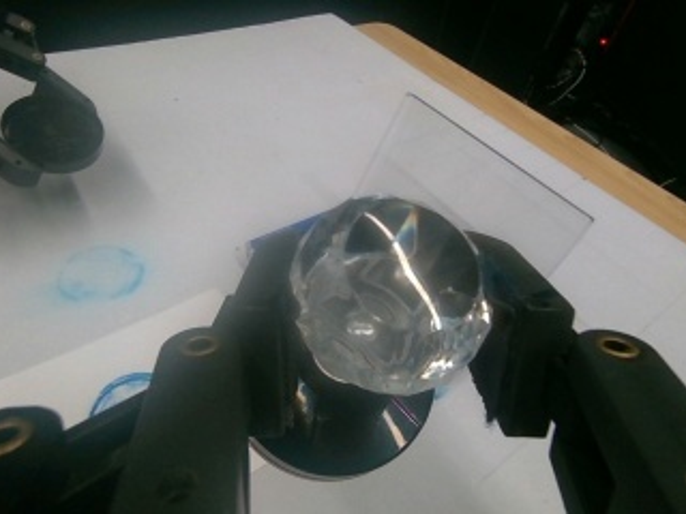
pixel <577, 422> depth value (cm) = 7
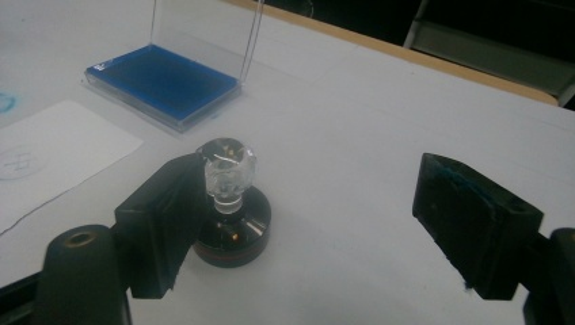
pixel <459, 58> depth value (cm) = 153
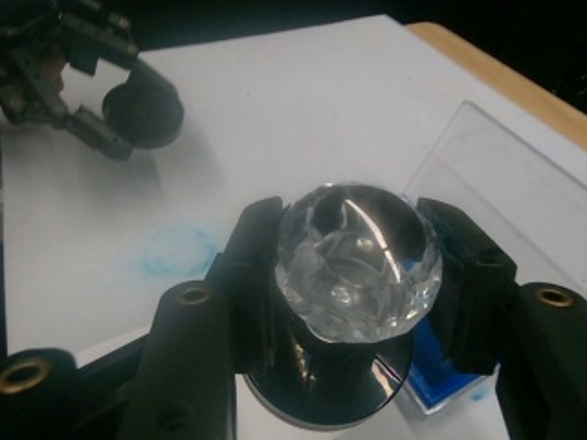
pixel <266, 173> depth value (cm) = 34
